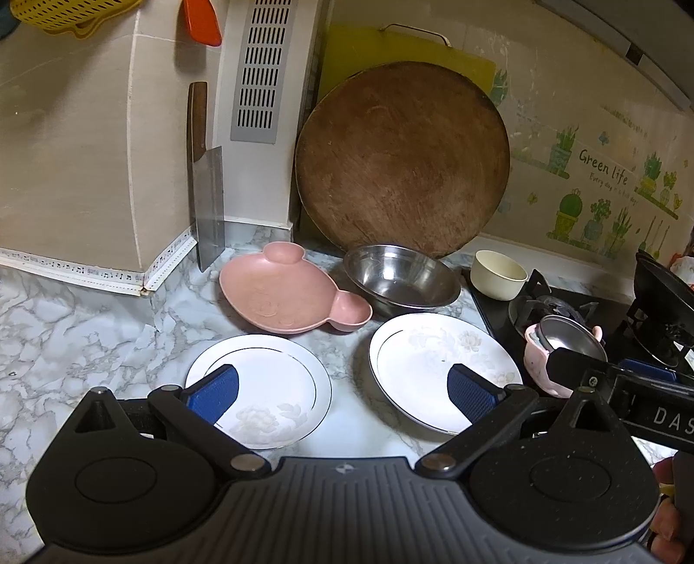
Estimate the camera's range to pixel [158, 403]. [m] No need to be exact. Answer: 0.08 m.
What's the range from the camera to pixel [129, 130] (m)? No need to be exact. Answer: I'd estimate 0.25 m.
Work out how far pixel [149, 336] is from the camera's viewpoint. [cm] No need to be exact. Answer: Around 36 cm.
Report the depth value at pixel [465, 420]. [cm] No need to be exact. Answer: Roughly 33 cm from the viewpoint.
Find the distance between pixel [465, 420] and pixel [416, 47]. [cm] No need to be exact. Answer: Straight line: 61 cm.
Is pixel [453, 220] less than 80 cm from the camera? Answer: yes
